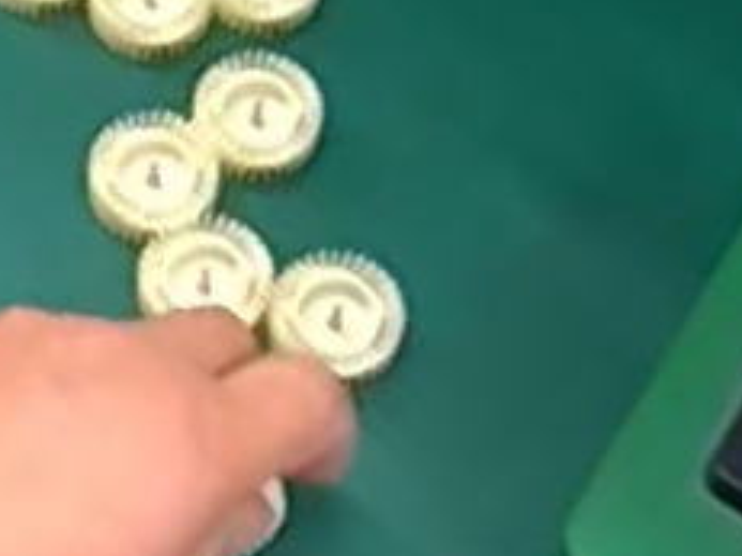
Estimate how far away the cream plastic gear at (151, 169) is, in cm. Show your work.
Opposite edges: (84, 177), (220, 177)
Real span ≈ 3.3 cm
Span in pixels = 220 - 84 = 136 px
Focal length ≈ 2120 px
Depth = focal length · real span / span in pixels = 2120 · 3.3 / 136 = 51.4 cm
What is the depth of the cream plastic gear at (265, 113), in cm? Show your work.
Opposite edges: (189, 111), (325, 111)
Real span ≈ 3.4 cm
Span in pixels = 325 - 189 = 136 px
Depth = focal length · real span / span in pixels = 2120 · 3.4 / 136 = 53.0 cm
